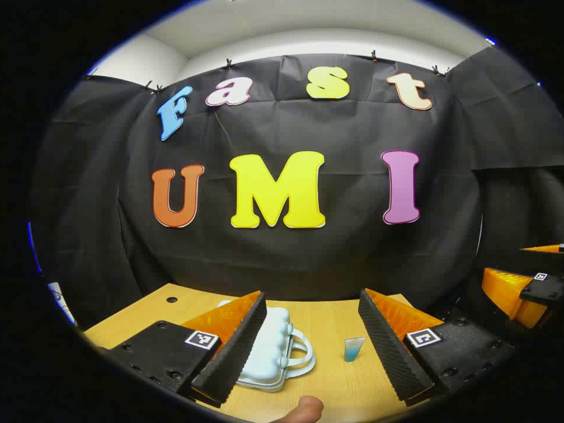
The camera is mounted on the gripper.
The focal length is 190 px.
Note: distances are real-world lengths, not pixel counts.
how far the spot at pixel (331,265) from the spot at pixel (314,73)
~92.3 centimetres
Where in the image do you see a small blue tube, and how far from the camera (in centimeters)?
(353,348), 26.7 centimetres
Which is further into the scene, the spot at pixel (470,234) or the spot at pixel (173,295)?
the spot at pixel (173,295)
